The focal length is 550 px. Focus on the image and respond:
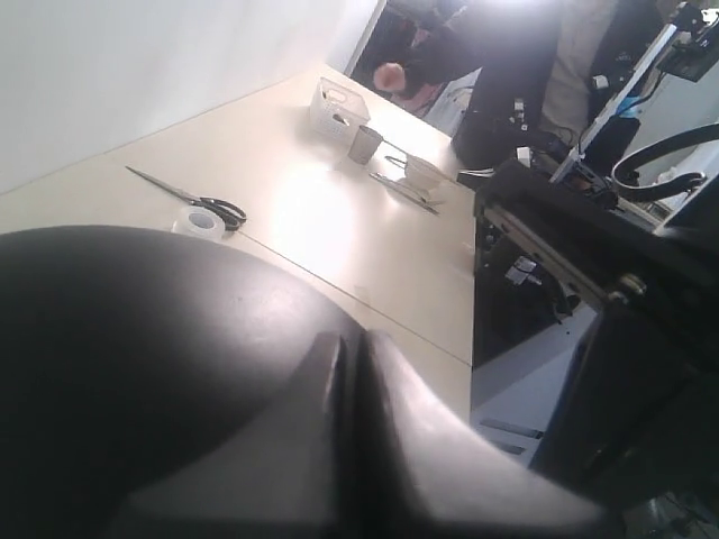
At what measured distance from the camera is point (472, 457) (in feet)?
0.240

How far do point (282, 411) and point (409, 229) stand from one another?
1024 millimetres

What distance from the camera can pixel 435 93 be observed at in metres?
2.518

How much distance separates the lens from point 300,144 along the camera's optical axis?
115.3 centimetres

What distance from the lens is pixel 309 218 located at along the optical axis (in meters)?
0.937

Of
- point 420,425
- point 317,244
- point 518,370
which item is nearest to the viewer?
point 420,425

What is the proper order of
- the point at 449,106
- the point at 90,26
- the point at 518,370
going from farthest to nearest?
the point at 449,106 → the point at 518,370 → the point at 90,26

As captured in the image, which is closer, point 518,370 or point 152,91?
point 152,91

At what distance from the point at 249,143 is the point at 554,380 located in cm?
81.4

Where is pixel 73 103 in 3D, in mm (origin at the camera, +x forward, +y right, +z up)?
(646, -327, 162)

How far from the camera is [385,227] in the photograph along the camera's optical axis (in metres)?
1.058

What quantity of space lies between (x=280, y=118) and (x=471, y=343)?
2.105 feet

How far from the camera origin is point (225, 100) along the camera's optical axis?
106.9cm

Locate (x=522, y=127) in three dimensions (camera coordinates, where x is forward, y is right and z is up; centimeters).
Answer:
(138.3, 41.4, 29.1)

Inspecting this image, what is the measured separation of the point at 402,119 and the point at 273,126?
0.624m

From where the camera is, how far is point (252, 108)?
1.171 metres

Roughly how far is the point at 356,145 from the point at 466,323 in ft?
1.605

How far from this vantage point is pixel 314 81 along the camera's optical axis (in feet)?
5.092

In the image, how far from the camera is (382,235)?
40.51 inches

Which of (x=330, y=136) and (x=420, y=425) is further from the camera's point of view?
(x=330, y=136)

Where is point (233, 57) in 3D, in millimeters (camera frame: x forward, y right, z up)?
(987, -219, 331)

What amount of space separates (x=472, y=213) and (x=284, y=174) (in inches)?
20.59

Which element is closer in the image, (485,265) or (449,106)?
(485,265)
